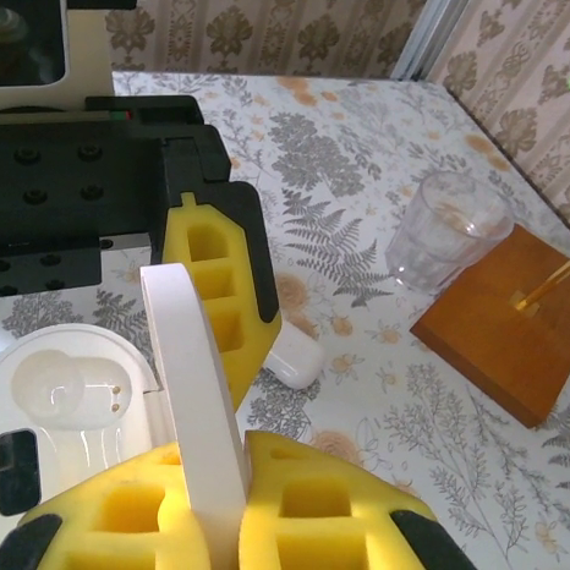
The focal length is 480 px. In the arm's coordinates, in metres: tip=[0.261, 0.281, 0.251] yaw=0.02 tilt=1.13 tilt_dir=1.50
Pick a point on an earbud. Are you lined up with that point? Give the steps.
Earbud: pixel (294, 356)
Going straight down, the gripper lands at: (223, 458)
Error right in the image ≈ 0.100 m
Error up in the image ≈ 0.151 m
Image right, in the arm's axes = (cos(yaw), sin(yaw)) = (cos(0.02), sin(0.02)) = (1.000, 0.020)
Image up, in the arm's axes = (-sin(yaw), cos(yaw)) = (-0.020, 1.000)
Move = error right * image right + error up * image up = 0.100 * (1.000, 0.020) + 0.151 * (-0.020, 1.000) = (0.097, 0.153) m
New position = tip + move = (0.261, 0.281) + (0.097, 0.153) = (0.358, 0.434) m
Distance to move = sqrt(0.097^2 + 0.153^2) = 0.181 m
Lined up (within 0.02 m)? 0.181 >= 0.02, so no
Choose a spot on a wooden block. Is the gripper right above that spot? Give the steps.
Wooden block: pixel (508, 338)
Going straight down, the gripper lands at: (223, 458)
Error right in the image ≈ 0.302 m
Error up in the image ≈ 0.187 m
Image right, in the arm's axes = (cos(yaw), sin(yaw)) = (cos(0.02), sin(0.02)) = (1.000, 0.020)
Image up, in the arm's axes = (-sin(yaw), cos(yaw)) = (-0.020, 1.000)
Move = error right * image right + error up * image up = 0.302 * (1.000, 0.020) + 0.187 * (-0.020, 1.000) = (0.298, 0.193) m
New position = tip + move = (0.261, 0.281) + (0.298, 0.193) = (0.559, 0.474) m
Distance to move = sqrt(0.298^2 + 0.193^2) = 0.355 m
Lined up (within 0.02 m)? 0.355 >= 0.02, so no
